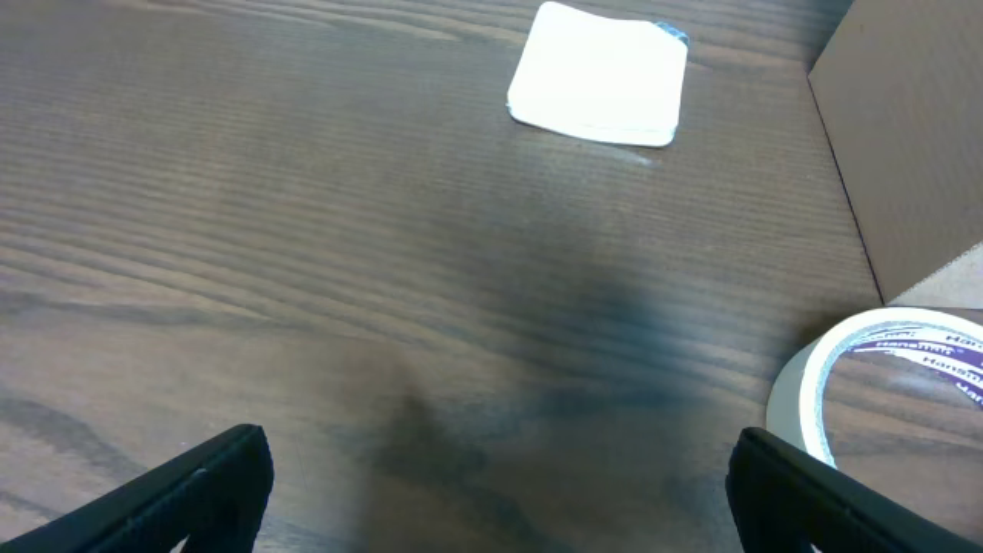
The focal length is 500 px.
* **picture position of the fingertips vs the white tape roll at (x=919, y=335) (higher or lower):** lower
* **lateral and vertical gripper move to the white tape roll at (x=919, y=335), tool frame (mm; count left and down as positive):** [-147, 21]
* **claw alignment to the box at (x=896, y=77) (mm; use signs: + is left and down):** [-157, -58]
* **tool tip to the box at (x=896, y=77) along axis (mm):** 137
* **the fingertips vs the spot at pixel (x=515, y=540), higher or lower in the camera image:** higher
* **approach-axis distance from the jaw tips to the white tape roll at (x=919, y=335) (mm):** 74
